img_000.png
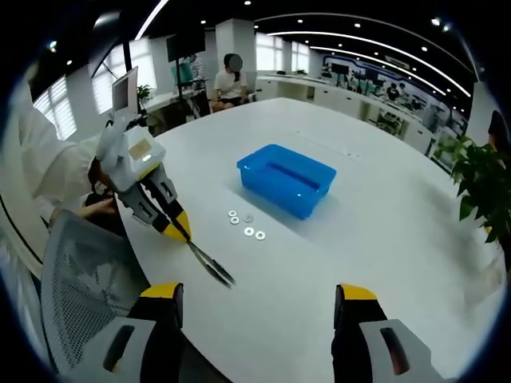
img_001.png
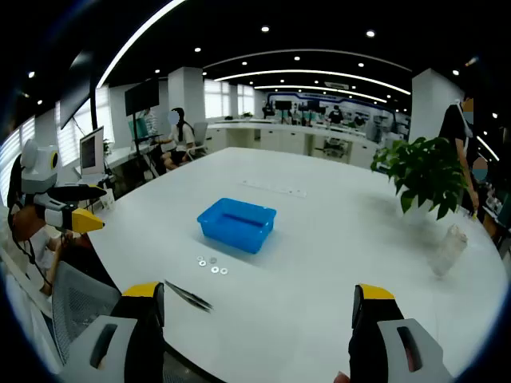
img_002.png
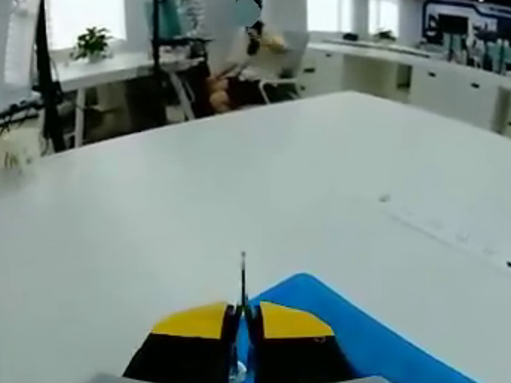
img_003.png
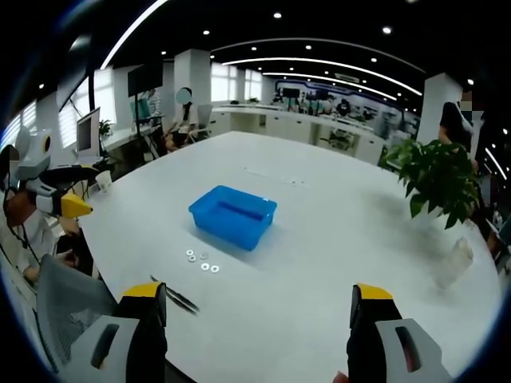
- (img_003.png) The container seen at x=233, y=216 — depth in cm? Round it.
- 41 cm.
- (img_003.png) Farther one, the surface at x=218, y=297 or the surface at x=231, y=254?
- I think the surface at x=231, y=254.
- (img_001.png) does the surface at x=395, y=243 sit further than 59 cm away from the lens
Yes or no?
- no
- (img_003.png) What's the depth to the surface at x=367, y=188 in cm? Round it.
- About 58 cm.
